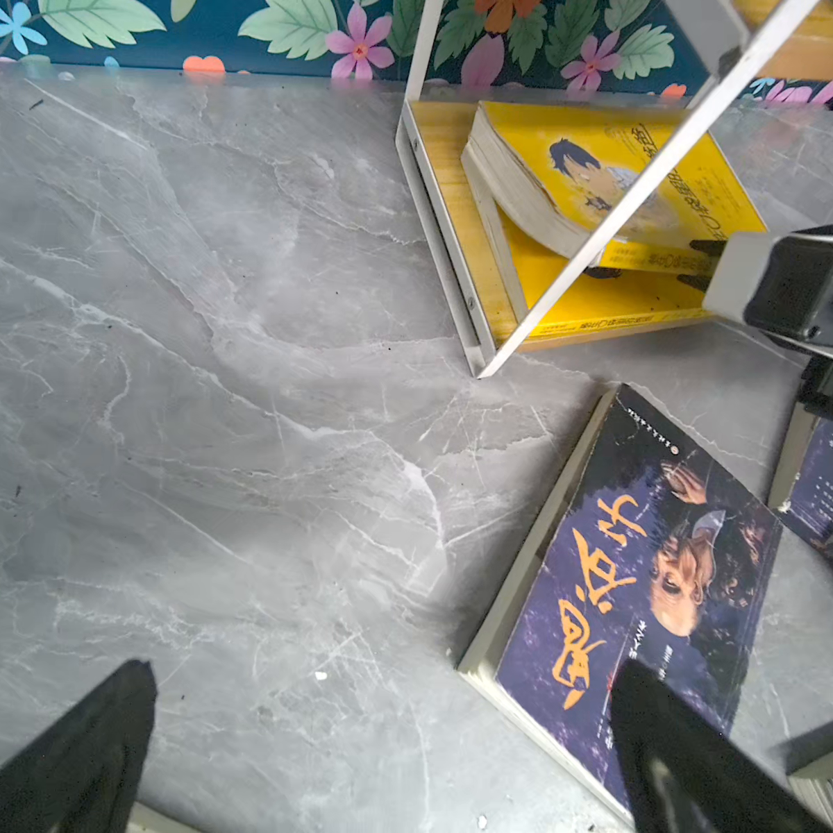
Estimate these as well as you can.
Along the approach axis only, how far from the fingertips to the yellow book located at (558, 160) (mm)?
278 millimetres.
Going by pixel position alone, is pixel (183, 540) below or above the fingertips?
Above.
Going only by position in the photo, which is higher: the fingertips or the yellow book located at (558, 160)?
The yellow book located at (558, 160).
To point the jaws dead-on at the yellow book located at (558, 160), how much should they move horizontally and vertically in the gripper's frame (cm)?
Right 11.6 centimetres / up 9.4 centimetres.
